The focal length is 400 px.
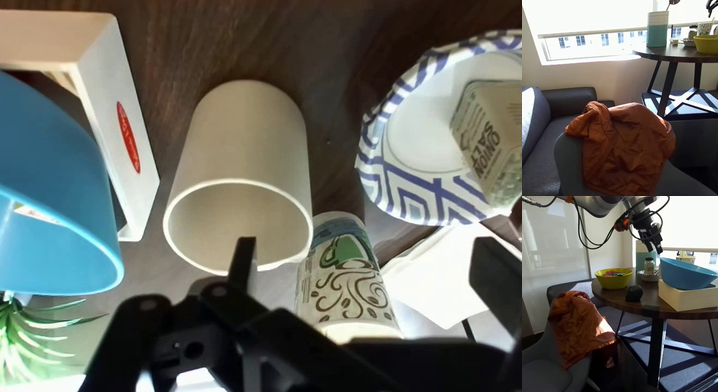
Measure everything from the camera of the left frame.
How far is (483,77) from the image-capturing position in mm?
246

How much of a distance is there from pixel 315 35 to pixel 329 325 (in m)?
0.183

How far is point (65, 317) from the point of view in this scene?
1.001m

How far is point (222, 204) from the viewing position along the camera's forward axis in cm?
26.2

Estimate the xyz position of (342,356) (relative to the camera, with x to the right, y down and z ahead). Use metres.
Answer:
(0.016, 0.033, 0.079)

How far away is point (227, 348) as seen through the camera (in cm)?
11.7

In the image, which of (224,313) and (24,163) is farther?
(24,163)

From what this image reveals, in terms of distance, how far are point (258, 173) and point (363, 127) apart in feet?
0.275

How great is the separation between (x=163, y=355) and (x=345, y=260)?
0.685 ft

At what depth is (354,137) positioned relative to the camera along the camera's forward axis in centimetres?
29.1

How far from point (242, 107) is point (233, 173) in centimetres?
5.9

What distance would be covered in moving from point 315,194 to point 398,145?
0.270 feet

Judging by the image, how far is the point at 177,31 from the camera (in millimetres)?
242

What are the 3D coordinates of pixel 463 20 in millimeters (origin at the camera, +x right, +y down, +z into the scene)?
(120, -104, 229)

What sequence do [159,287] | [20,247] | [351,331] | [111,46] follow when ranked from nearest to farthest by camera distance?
[111,46] → [351,331] → [20,247] → [159,287]

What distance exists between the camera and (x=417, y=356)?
88mm

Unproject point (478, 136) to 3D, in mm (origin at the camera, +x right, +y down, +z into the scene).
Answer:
(132, -36, 234)

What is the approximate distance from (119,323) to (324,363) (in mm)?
53

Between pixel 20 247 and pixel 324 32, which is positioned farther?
pixel 20 247

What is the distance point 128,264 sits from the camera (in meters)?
0.411

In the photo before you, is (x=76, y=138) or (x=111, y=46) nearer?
(x=76, y=138)

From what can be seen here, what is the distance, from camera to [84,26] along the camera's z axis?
0.224 m

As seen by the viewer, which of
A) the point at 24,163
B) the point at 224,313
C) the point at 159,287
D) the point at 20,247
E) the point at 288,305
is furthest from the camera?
the point at 288,305
